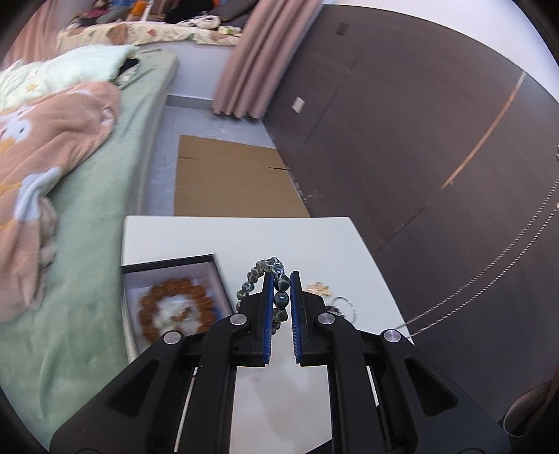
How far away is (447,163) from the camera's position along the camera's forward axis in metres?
0.54

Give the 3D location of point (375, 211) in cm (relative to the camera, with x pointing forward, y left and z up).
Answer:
(81.1, -38.9, 5.1)

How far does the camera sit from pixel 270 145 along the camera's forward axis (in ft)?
4.93

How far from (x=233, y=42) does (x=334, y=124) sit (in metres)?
0.98

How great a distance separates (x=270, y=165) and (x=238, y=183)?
1.059 feet

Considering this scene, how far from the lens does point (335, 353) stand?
6.1 cm

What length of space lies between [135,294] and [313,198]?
41.02 inches

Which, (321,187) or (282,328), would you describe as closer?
(282,328)

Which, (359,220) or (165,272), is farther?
(359,220)

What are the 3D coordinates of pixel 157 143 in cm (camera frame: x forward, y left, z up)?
(103.0, 69.9, 46.3)

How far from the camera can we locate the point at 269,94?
144.8 cm

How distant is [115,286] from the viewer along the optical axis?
0.666 feet

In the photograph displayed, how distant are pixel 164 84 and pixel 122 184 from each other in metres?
0.68

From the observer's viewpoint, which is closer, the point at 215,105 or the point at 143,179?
the point at 143,179

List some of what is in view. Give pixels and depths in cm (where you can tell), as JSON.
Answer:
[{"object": "dark wardrobe wall", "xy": [419, 122], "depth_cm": 61.0}, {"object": "silver chain", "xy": [494, 280]}, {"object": "white table", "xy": [237, 238], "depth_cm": 32.2}, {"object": "dark open jewelry box", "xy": [174, 304], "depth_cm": 20.4}, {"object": "blue-grey bead bracelet", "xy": [260, 275]}, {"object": "silver ring", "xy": [344, 306]}]

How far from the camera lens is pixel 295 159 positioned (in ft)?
4.22

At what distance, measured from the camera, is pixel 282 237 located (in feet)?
1.19

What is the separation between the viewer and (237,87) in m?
1.29
